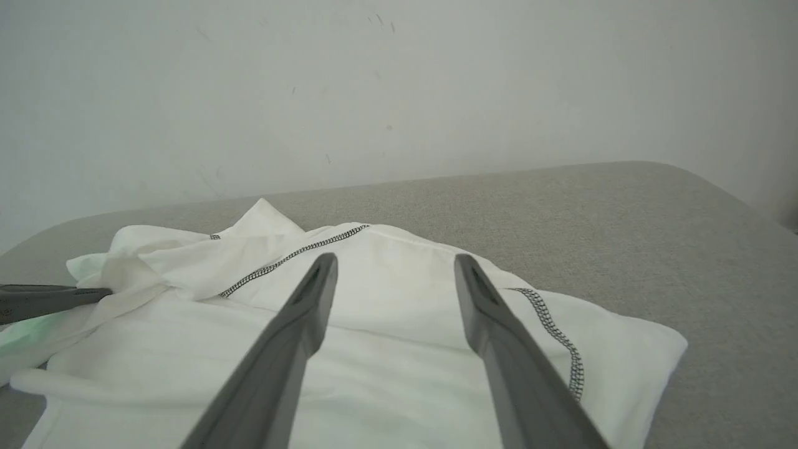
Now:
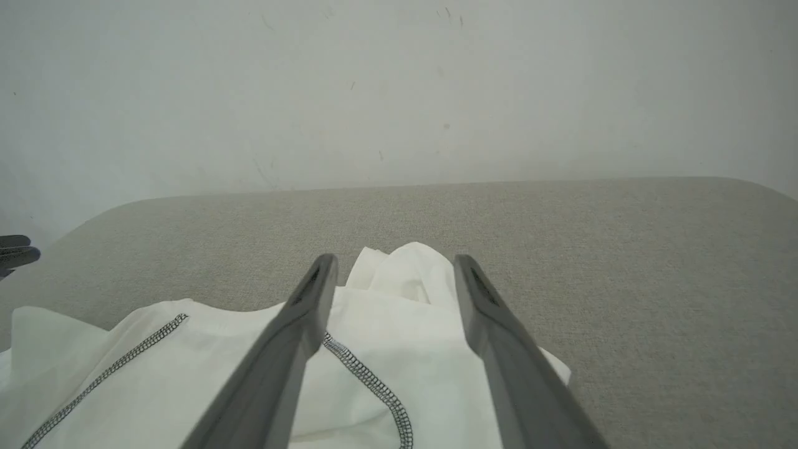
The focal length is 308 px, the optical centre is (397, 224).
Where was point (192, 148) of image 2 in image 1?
[132, 160]
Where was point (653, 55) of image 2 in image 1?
[568, 54]
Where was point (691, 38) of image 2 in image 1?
[600, 38]
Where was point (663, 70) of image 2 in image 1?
[578, 67]
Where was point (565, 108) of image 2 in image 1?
[497, 105]
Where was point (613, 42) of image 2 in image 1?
[532, 44]
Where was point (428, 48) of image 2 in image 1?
[364, 53]
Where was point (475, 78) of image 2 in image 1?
[412, 81]
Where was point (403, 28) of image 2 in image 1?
[339, 34]
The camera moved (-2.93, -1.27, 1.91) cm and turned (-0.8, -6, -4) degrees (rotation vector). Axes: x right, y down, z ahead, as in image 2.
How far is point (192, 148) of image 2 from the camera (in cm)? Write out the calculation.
Match in image 1: (132, 160)
Lens distortion: small
Corrected for the turn = (132, 160) rotated by (0.8, 6, 4) degrees = (188, 145)
Parallax in x = 188 − 192 = -4 px, too small to triangulate
Estimated depth ≈ 64.7 cm
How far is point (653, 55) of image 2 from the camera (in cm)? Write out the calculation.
Match in image 1: (568, 54)
Lens distortion: too large to triangulate
Estimated depth ≈ 43.5 cm
